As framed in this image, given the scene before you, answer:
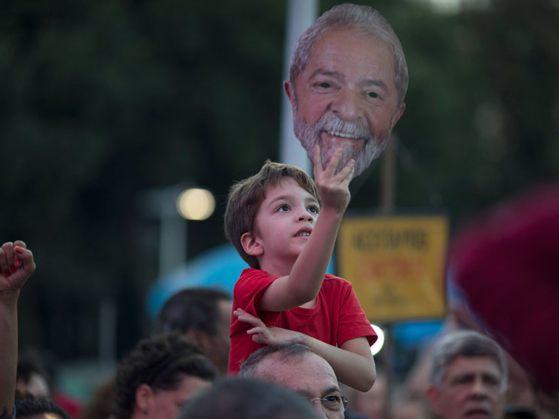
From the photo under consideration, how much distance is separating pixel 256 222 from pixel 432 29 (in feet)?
171

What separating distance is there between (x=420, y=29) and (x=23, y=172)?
19116mm

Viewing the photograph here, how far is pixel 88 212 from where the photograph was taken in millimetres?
48954

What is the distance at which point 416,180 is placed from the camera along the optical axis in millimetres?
51894

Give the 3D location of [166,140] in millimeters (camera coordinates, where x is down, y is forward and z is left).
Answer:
(-1897, 48135, 3092)

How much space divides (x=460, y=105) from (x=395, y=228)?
140ft

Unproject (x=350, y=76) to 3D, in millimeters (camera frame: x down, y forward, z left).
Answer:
(-389, 5156, -206)

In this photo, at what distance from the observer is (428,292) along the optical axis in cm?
1414

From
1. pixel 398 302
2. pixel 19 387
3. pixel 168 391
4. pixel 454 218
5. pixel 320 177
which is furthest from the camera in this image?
pixel 454 218

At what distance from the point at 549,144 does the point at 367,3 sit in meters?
12.1

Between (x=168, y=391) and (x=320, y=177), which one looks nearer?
(x=320, y=177)

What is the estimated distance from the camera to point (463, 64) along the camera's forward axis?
6007 centimetres

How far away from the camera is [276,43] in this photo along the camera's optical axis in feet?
165

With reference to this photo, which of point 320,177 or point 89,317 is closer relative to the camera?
point 320,177

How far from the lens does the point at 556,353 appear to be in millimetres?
2790

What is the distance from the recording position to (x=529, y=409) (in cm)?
898

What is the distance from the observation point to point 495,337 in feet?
10.2

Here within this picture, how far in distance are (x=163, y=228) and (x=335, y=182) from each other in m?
49.5

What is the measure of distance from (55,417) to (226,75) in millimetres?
44005

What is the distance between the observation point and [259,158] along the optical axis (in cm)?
4881

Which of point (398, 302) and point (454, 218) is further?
point (454, 218)

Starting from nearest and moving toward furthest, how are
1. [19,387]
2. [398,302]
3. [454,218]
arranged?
[19,387] < [398,302] < [454,218]

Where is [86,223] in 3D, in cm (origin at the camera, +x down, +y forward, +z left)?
(39, 4883, 534)
